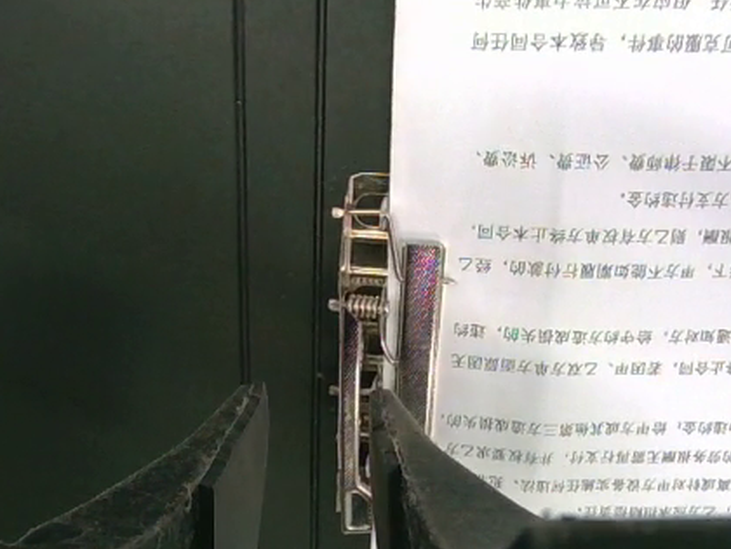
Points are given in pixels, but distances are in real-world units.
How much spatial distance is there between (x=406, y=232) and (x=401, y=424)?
2.57 inches

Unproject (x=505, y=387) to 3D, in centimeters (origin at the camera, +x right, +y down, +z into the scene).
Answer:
(3.7, 3.0, 18.2)

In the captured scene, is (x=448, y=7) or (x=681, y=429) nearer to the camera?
(x=448, y=7)

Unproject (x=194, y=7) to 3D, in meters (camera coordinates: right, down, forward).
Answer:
(-0.041, -0.063, 0.163)

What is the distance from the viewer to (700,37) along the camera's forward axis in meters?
0.159

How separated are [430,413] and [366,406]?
0.018 meters

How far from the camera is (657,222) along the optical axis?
0.557 ft

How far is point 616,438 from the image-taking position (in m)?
0.186

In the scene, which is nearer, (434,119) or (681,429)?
(434,119)

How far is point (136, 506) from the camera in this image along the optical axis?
81 millimetres

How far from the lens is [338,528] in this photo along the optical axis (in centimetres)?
19.7

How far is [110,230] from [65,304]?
25mm

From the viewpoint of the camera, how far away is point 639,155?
6.52 inches

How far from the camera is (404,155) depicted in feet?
0.547

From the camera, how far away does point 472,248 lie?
0.173m

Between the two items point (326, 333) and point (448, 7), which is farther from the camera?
point (326, 333)

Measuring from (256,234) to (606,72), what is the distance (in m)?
0.092

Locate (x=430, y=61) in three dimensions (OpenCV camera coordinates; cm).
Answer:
(1.5, -4.9, 16.1)

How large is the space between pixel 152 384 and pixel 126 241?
0.041m

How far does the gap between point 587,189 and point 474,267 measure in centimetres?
3.3

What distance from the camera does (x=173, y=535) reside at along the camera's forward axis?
0.235ft
